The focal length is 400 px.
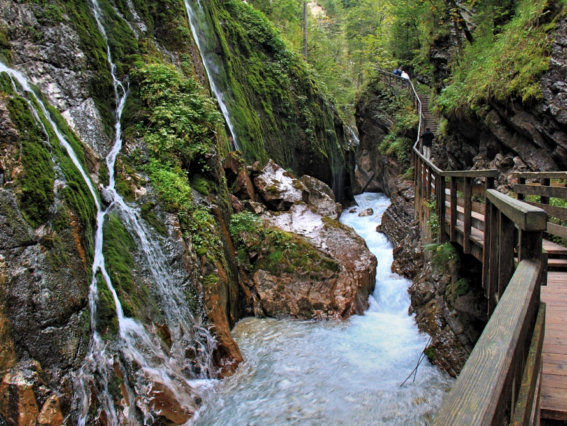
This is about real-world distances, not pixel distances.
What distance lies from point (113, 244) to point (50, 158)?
1481mm

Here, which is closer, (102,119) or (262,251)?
(102,119)

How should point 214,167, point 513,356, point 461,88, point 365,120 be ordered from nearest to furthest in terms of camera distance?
point 513,356
point 214,167
point 461,88
point 365,120

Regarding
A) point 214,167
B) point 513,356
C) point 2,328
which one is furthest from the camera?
point 214,167

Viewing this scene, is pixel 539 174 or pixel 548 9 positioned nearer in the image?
pixel 539 174

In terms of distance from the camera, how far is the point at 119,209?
662 cm

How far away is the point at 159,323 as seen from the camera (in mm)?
5923

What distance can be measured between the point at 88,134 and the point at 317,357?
576 cm

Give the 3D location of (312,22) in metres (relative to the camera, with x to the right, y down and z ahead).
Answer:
(2.72, -17.61, 36.41)

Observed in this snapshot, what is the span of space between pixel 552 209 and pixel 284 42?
46.2 ft

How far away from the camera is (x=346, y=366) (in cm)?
681

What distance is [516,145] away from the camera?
10.5 meters

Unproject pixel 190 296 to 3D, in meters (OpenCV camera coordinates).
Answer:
(-1.58, 1.42, 6.78)

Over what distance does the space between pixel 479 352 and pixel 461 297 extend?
5254 millimetres

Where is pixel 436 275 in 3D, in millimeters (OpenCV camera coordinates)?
(3214, 1311, 8205)

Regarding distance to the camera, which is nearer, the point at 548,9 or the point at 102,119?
the point at 102,119

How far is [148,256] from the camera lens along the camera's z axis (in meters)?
6.54

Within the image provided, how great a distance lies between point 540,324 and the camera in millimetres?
2632

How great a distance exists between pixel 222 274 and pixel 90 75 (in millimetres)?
4739

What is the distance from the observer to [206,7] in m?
13.3

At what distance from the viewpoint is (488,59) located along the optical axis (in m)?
12.8

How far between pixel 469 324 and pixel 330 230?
481cm

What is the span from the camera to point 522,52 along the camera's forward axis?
34.6 feet
